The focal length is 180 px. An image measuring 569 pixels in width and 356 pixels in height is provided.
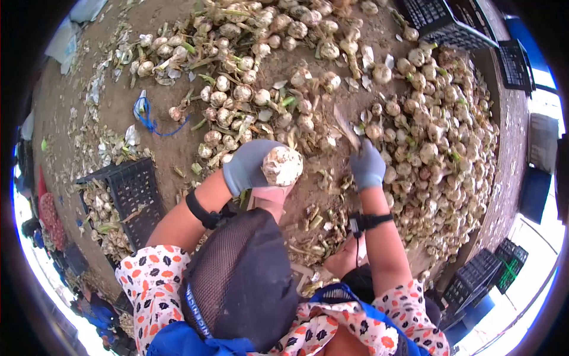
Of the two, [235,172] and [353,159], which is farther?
[353,159]

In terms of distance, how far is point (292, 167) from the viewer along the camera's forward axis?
27.7cm

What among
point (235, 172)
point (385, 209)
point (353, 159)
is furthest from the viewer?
point (353, 159)

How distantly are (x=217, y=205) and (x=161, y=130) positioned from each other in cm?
41.8

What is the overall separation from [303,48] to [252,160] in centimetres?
37.8

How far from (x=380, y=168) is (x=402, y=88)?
0.318 metres

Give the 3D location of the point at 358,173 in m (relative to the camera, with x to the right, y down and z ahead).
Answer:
(0.162, -0.016, 0.429)

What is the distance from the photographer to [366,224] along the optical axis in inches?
15.28

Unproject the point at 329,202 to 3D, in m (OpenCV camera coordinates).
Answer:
(0.118, 0.075, 0.586)

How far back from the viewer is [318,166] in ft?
1.679

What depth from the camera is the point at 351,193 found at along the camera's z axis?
0.576 metres

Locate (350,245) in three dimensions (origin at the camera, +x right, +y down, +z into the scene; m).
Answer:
(0.203, 0.232, 0.592)

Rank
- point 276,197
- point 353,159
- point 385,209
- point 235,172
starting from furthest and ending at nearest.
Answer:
point 276,197 → point 353,159 → point 385,209 → point 235,172

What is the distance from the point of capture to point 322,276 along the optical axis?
0.714 metres

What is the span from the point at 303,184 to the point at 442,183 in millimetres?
483

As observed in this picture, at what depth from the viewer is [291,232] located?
61.4 cm

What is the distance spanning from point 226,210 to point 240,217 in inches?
2.78

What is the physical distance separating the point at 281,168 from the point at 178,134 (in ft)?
1.452

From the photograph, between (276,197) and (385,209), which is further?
(276,197)

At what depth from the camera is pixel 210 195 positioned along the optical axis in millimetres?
297

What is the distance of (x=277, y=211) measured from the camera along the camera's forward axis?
0.495 metres

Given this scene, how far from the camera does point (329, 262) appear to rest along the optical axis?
2.060ft

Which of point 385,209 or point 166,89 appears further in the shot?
point 166,89
